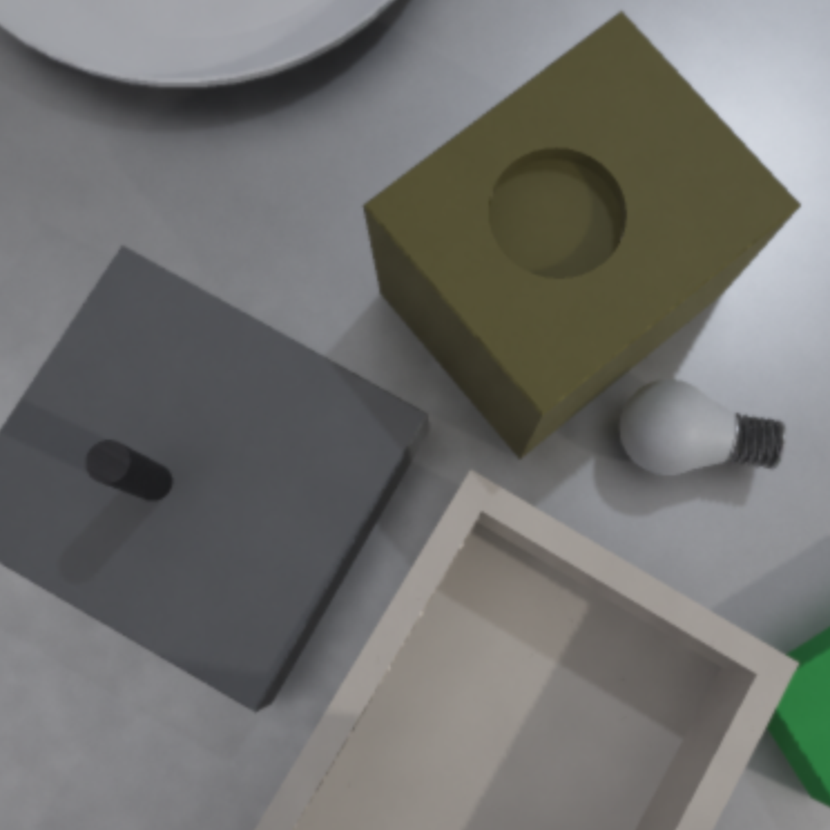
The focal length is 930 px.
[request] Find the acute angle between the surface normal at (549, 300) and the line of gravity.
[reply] 0°.
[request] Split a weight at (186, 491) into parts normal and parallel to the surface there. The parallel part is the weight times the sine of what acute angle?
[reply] 0°.
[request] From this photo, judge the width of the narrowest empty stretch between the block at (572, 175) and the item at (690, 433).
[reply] 0.6 cm.
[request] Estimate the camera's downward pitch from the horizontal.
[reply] 78°.
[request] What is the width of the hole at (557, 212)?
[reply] 2.7 cm.
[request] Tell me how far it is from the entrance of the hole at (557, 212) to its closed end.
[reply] 0.5 cm.
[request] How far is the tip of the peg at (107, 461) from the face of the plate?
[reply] 2.8 cm.
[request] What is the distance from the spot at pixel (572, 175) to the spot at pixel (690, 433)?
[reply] 6.2 cm.
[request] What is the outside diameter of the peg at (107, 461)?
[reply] 0.8 cm.
